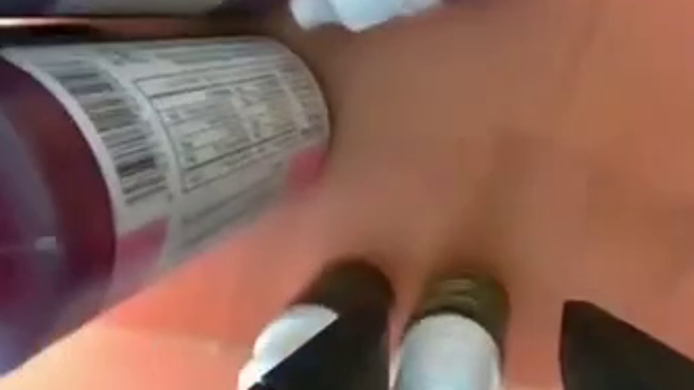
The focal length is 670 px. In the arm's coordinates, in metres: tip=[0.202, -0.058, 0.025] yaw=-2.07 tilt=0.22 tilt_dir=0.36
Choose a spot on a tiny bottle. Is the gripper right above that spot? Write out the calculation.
Tiny bottle: pixel (442, 388)
Where the gripper would land: (495, 300)
Gap right in the picture ≈ -0.007 m
Gap up in the picture ≈ -0.010 m
Picture right, in the arm's axes = (cos(yaw), sin(yaw)) = (cos(-2.07), sin(-2.07)) = (-0.479, -0.878)
Picture up, in the arm's axes = (-sin(yaw), cos(yaw)) = (0.878, -0.479)
Move = gap right · picture right + gap up · picture up = -0.007 · (-0.479, -0.878) + (-0.010) · (0.878, -0.479) = (-0.005, 0.011) m
Goal = tip + move = (0.202, -0.058) + (-0.005, 0.011) = (0.197, -0.047) m
Distance to move = √((-0.005)² + 0.011²) = 0.012 m
Lined up (within 0.02 m)? 0.012 < 0.02, so yes
